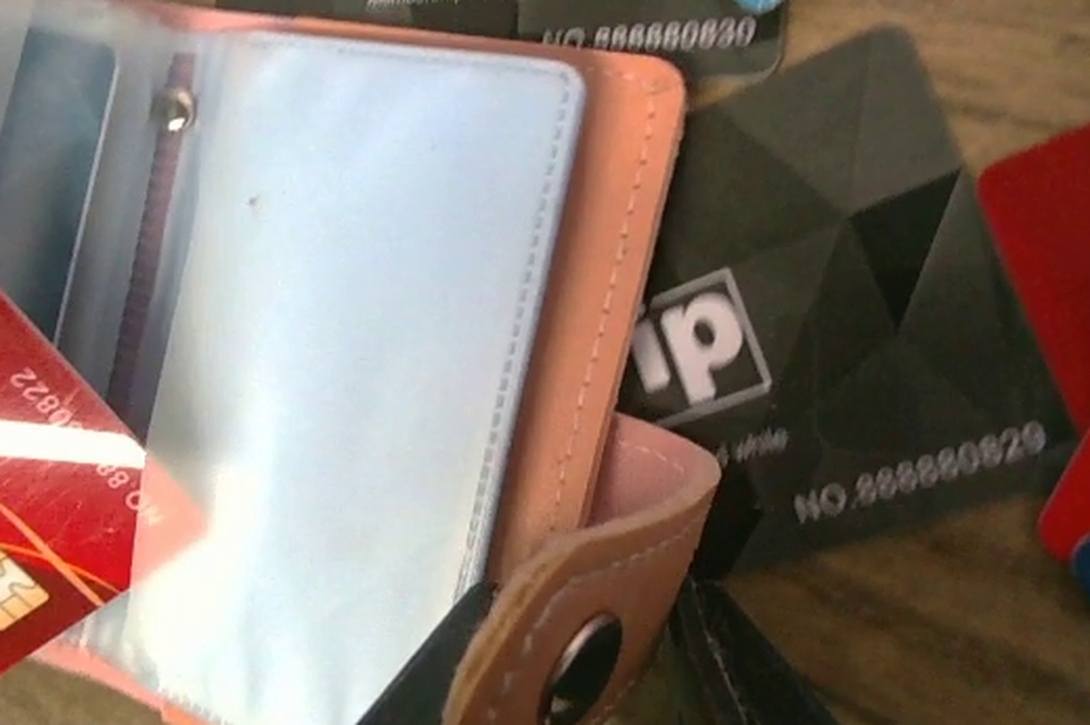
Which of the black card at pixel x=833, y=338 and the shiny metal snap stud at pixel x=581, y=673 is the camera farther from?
black card
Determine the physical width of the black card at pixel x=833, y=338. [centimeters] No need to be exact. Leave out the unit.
4
